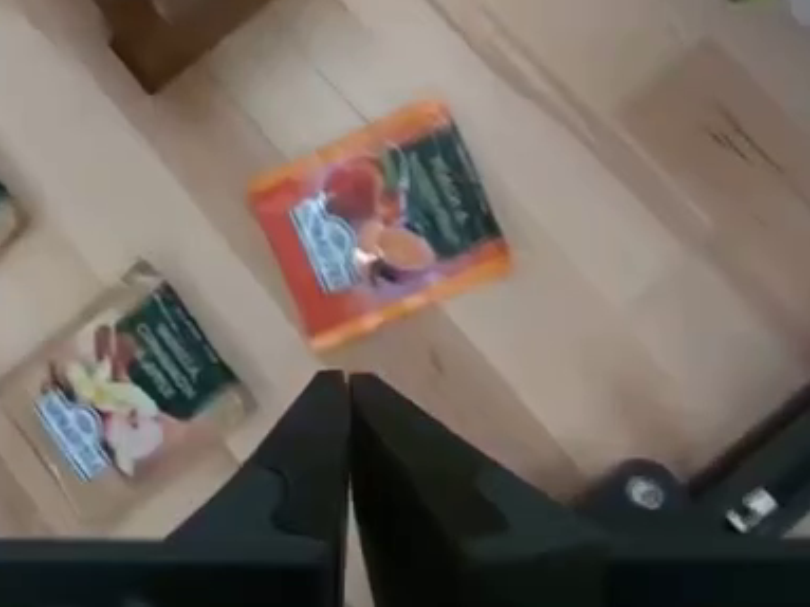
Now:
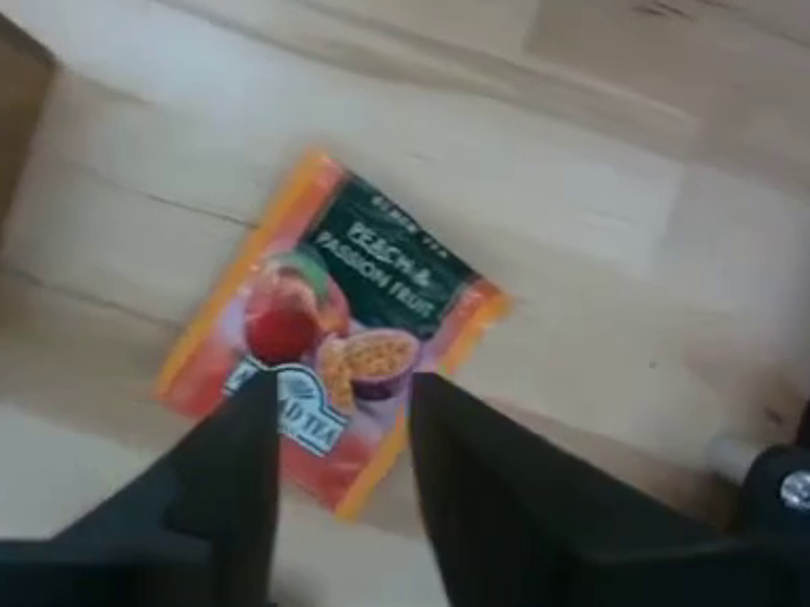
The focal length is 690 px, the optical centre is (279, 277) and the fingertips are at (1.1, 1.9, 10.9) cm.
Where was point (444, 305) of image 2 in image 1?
[466, 244]
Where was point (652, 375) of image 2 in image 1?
[584, 382]
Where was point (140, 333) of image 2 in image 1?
[259, 149]
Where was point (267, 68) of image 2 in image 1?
[436, 34]
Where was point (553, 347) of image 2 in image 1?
[524, 319]
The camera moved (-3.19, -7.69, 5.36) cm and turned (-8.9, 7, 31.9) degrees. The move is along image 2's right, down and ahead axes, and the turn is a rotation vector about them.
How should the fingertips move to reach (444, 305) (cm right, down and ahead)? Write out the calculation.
Match in image 1: (466, 244)
Lens distortion: small
Corrected for the turn = (466, 244) rotated by (8.9, -7, -31.9) degrees = (311, 70)
Shift in y = 70 - 305 = -235 px
Pixels from centre = 70 - 277 = -207 px
Depth = (focal length * move down - pixels from centre * move ahead) / shift = (690 * (-7.69) - (-207) * 5.36) / (-235) = (-5306.1 - (-1109.52)) / (-235) = -4196.58 / (-235) = 17.9 cm
Right of the camera = (x - centre x) * depth / focal length = (444 - 279) * 17.9 / 690 = 4.3 cm
Down from the camera = (y - centre y) * depth / focal length = (305 - 277) * 17.9 / 690 = 0.7 cm
Offset = (right, down, depth) - fingertips = (4.3, 0.7, 17.9) - (1.1, 1.9, 10.9) = (3.2, -1.2, 7.0) cm
Between the fingers? no
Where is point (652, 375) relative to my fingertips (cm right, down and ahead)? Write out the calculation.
Match in image 1: (584, 382)
Lens distortion: small
Corrected for the turn = (584, 382) rotated by (8.9, -7, -31.9) degrees = (474, 130)
Shift in y = 130 - 375 = -245 px
Pixels from centre = 130 - 277 = -147 px
Depth = (focal length * move down - pixels from centre * move ahead) / shift = (690 * (-7.69) - (-147) * 5.36) / (-245) = (-5306.1 - (-787.92)) / (-245) = -4518.18 / (-245) = 18.4 cm
Right of the camera = (x - centre x) * depth / focal length = (652 - 279) * 18.4 / 690 = 9.9 cm
Down from the camera = (y - centre y) * depth / focal length = (375 - 277) * 18.4 / 690 = 2.6 cm
Offset = (right, down, depth) - fingertips = (9.9, 2.6, 18.4) - (1.1, 1.9, 10.9) = (8.8, 0.7, 7.5) cm
Between the fingers? no
